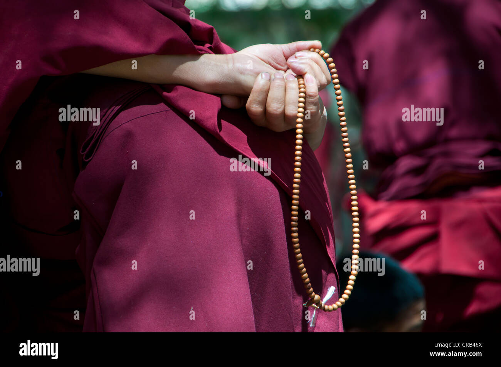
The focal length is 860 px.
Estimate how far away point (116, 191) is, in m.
0.80
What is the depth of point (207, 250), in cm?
78.0
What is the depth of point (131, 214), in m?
0.79
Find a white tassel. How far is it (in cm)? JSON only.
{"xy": [323, 301], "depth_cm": 85.7}
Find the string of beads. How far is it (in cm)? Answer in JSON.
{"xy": [296, 183], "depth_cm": 83.2}
